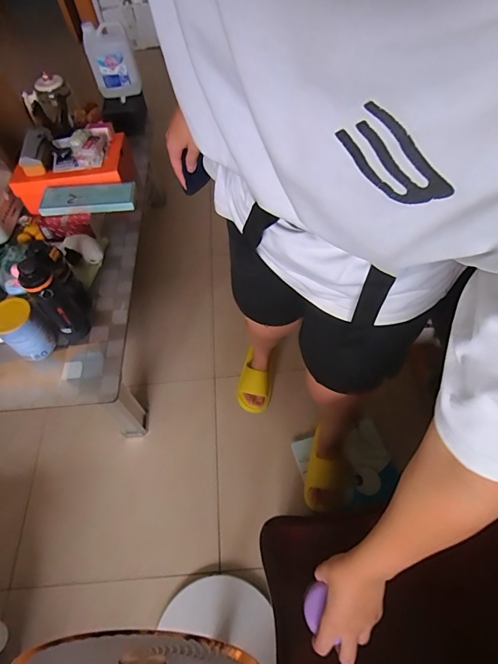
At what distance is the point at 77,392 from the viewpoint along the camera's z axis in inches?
38.82

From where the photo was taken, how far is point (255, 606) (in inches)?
40.97

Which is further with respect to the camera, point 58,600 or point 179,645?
point 58,600

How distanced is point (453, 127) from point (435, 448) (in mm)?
245

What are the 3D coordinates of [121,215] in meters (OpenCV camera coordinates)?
(-0.412, -0.377, 1.286)

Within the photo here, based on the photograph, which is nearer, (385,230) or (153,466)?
(385,230)

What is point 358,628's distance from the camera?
1.588 feet

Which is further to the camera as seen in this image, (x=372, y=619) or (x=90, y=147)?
(x=90, y=147)

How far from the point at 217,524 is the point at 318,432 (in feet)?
1.345

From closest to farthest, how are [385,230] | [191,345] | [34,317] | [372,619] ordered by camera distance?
1. [385,230]
2. [372,619]
3. [34,317]
4. [191,345]

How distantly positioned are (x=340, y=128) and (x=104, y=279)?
40.76 inches

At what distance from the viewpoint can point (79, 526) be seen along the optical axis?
1.188 m

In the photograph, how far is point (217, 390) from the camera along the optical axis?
1410 mm

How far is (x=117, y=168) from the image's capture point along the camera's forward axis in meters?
1.260

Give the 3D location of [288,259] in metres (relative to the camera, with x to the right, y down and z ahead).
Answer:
(0.047, -0.087, 0.477)

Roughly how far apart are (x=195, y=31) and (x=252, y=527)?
1.182 meters

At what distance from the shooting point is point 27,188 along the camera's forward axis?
4.037ft

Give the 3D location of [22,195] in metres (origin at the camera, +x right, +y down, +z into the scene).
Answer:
(-0.698, -0.420, 1.227)

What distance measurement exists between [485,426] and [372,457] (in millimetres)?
1043

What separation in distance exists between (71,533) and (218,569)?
1.486 feet

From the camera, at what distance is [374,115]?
0.215 metres

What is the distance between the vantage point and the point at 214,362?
1.462 metres

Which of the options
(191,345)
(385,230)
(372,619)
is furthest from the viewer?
(191,345)
